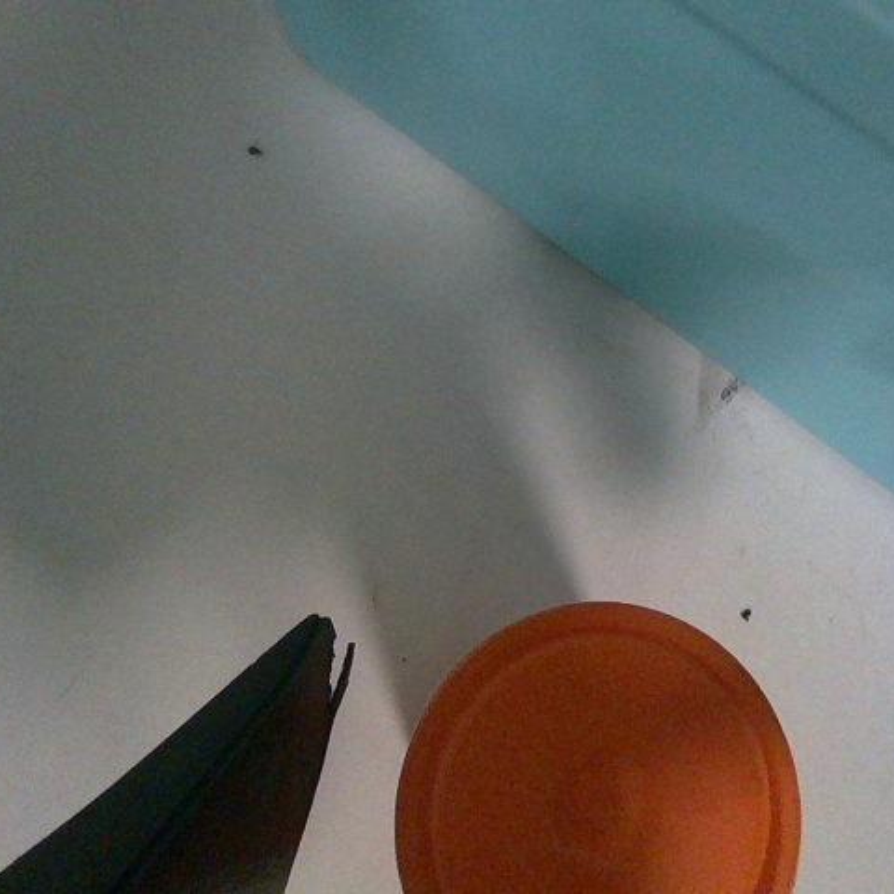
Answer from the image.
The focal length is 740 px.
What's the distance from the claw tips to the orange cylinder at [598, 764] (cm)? Something like 2.1 cm.
